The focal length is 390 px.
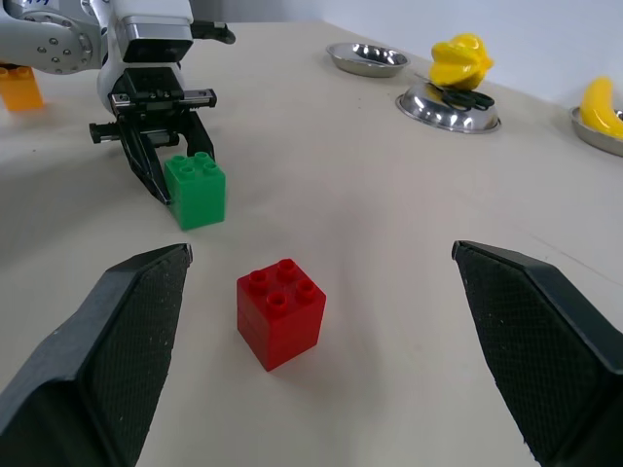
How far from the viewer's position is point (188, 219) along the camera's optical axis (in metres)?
0.268

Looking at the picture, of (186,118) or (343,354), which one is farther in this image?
(186,118)

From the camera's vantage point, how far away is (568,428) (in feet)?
0.205

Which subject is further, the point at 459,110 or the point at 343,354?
the point at 459,110

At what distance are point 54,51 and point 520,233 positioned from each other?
0.399m

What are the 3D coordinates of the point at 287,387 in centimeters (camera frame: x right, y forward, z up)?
(-0.8, 18.7, -7.6)

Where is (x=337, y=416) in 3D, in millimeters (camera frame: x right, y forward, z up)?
(15, 178, -86)

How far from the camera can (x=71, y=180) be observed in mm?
301

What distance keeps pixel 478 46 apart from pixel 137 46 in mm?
436

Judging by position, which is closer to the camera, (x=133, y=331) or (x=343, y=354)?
(x=133, y=331)

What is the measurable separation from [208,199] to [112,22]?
13.2 centimetres

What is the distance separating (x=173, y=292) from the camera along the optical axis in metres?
0.092

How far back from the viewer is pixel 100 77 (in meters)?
0.295

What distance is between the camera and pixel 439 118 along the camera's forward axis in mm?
494

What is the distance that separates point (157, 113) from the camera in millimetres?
300

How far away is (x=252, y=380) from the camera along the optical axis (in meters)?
0.188

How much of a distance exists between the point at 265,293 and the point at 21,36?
0.274 meters

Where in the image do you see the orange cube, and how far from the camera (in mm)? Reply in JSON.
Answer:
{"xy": [19, 86], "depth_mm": 371}
